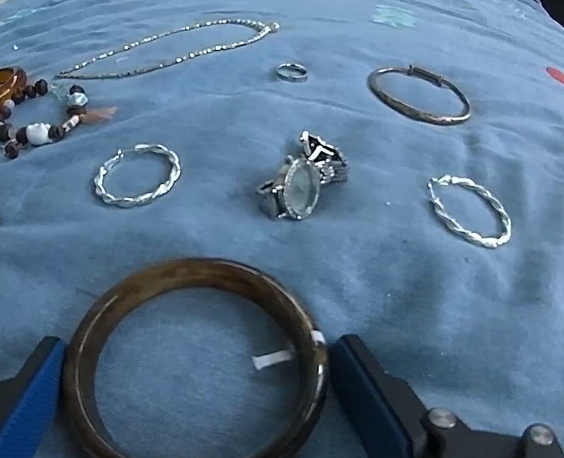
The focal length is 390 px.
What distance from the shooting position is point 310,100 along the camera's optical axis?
0.208 metres

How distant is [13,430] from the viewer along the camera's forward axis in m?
0.060

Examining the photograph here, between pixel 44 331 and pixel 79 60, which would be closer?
pixel 44 331

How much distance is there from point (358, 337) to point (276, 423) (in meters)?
0.033

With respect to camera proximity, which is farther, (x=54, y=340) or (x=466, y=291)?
(x=466, y=291)

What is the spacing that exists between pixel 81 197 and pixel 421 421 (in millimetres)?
152

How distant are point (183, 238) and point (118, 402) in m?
0.063

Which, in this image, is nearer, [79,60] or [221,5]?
[79,60]

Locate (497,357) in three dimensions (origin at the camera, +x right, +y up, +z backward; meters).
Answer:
(0.070, -0.039, -0.105)

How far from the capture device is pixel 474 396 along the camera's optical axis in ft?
0.316

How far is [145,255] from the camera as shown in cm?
13.1

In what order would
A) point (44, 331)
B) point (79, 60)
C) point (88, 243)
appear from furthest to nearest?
point (79, 60), point (88, 243), point (44, 331)

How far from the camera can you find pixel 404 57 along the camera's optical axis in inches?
10.68

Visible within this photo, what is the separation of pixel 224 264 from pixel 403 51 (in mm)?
254

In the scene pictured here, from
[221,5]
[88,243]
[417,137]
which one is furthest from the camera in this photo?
[221,5]

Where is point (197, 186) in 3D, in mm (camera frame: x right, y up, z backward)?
(-34, 18, -155)

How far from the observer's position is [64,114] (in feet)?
0.652

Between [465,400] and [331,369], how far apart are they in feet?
0.139

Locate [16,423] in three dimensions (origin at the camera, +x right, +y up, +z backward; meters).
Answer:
(-0.055, -0.043, -0.061)

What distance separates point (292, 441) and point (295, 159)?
4.07 inches

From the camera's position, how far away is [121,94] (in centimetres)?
21.0

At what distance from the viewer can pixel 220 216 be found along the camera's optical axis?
0.473ft

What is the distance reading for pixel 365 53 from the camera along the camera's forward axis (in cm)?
26.7
